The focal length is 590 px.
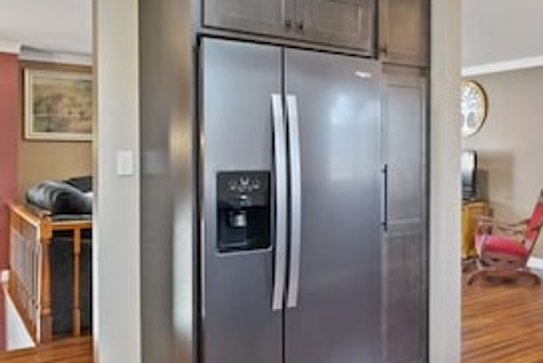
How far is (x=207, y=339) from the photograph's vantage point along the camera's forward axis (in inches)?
100

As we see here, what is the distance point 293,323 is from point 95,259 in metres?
1.11

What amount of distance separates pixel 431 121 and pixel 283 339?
137 cm

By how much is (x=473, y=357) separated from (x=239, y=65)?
7.98ft

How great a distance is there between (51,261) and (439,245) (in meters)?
2.90

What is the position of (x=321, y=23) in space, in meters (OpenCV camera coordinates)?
(0.25, -0.74, 2.77)

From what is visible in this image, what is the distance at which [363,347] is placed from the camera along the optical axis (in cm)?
287

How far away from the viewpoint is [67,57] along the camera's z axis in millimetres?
7181

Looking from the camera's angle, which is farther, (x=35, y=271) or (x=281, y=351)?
(x=35, y=271)

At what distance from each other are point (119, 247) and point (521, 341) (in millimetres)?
2692

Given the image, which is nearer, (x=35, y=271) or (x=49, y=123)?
(x=35, y=271)

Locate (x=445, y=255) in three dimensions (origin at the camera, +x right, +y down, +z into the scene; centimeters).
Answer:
(95, 41, 311)

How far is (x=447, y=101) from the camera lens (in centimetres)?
307

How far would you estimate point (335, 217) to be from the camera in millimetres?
2757

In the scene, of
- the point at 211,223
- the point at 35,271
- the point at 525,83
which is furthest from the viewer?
the point at 525,83

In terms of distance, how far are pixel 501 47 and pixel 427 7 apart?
3.07 m

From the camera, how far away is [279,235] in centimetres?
260

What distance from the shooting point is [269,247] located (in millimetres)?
2625

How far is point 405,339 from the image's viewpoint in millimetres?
3105

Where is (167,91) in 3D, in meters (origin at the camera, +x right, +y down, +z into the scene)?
(-0.43, -0.40, 2.81)

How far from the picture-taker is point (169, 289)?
2841 millimetres

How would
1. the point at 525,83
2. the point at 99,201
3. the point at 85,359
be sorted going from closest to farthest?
the point at 99,201, the point at 85,359, the point at 525,83

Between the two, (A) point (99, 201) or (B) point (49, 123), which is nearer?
(A) point (99, 201)
